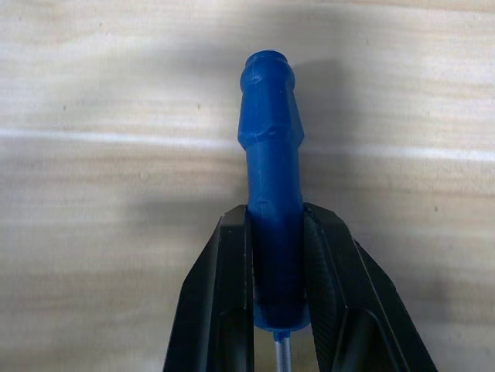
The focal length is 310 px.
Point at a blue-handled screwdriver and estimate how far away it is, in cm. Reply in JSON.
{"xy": [272, 194], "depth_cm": 8.9}
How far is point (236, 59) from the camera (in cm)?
12.6
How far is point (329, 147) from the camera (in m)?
0.117
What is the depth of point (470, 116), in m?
0.123
